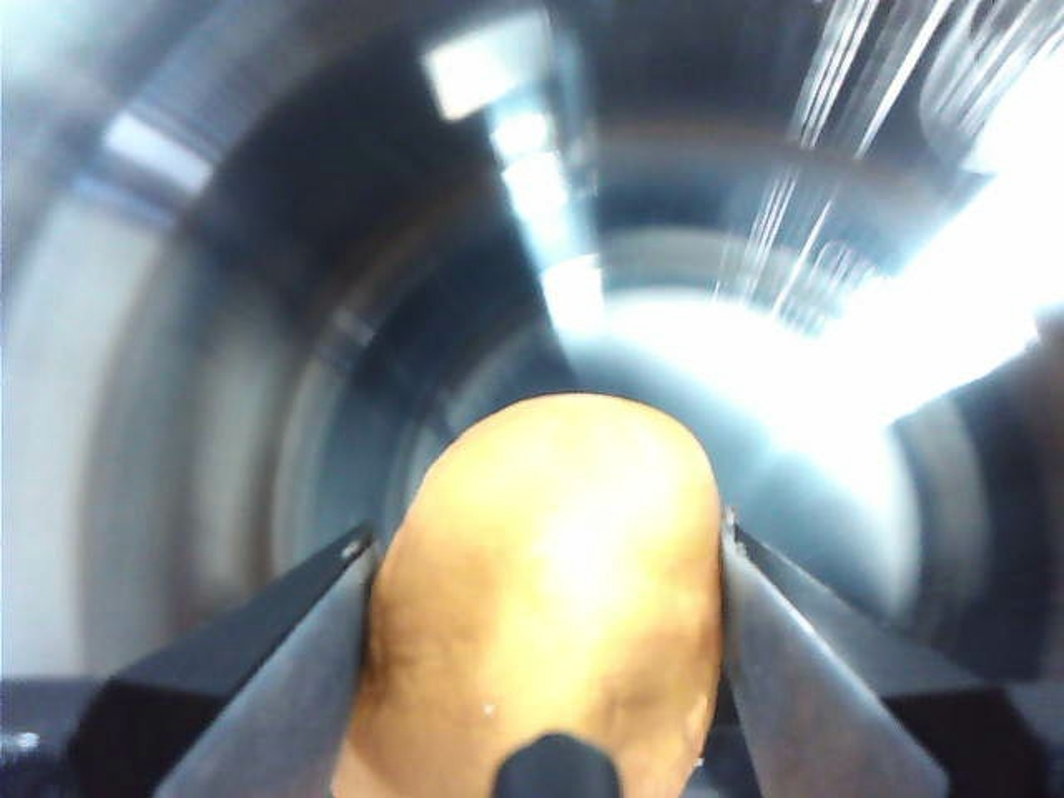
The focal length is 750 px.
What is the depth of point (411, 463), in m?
0.21
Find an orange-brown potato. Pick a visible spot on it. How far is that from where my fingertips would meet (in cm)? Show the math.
Where the fingertips would meet: pixel (544, 541), depth ≈ 13.4 cm
Orange-brown potato: pixel (544, 602), depth ≈ 9.8 cm
Forward = object depth − fingertip depth = 9.8 − 13.4 = -3.6 cm
Right of the fingertips ≈ 0.0 cm
Down from the fingertips ≈ 0.1 cm
Total distance = √(forward² + right² + down²) = √((-3.6)² + 0.0² + 0.1²) = 3.6 cm
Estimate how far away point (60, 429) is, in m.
0.13
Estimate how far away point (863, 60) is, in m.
0.16
